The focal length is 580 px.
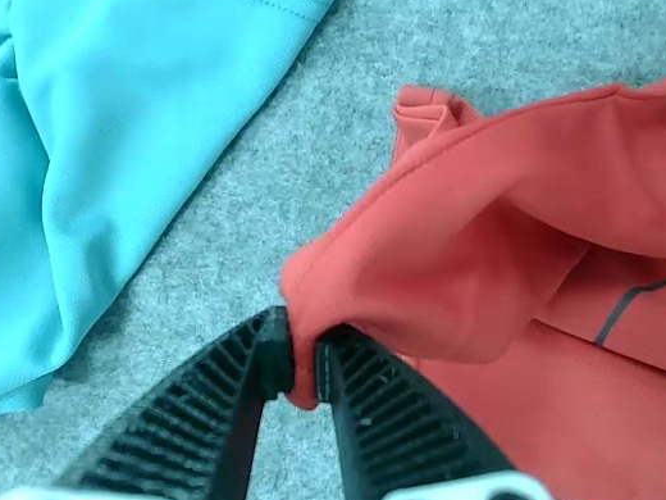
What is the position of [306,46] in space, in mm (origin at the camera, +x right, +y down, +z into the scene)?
(-10, -75, 214)

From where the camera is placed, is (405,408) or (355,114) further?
(355,114)

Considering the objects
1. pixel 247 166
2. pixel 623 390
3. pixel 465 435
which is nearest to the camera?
pixel 465 435

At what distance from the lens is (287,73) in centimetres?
21.4

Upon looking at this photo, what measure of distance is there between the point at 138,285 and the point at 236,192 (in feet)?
0.169

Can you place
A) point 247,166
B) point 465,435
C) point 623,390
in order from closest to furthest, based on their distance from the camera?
point 465,435, point 623,390, point 247,166

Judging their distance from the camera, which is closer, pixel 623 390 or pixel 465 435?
pixel 465 435

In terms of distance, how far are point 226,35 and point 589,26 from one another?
0.127 meters

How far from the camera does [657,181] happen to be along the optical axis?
158 mm

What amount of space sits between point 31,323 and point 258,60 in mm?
123

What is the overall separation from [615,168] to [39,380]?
0.196m

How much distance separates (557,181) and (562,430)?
0.086 meters

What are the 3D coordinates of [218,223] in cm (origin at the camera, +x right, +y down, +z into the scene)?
(-4.3, -1.0, 21.8)

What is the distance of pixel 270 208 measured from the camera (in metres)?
0.215

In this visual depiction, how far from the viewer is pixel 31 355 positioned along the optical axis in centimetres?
20.1

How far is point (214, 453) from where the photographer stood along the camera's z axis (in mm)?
86

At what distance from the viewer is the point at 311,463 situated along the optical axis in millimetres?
212

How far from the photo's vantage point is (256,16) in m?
0.202

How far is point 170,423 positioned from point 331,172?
0.135 m

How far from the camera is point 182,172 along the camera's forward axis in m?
0.211

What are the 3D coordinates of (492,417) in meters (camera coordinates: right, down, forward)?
(0.051, 0.054, 0.192)

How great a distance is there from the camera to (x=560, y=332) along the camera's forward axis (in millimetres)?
191
